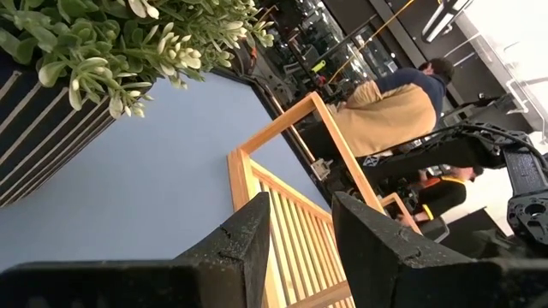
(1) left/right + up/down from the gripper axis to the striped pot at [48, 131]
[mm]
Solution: 112 millimetres to the left, 24 millimetres up
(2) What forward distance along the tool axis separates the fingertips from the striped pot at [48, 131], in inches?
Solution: approximately 0.9 inches
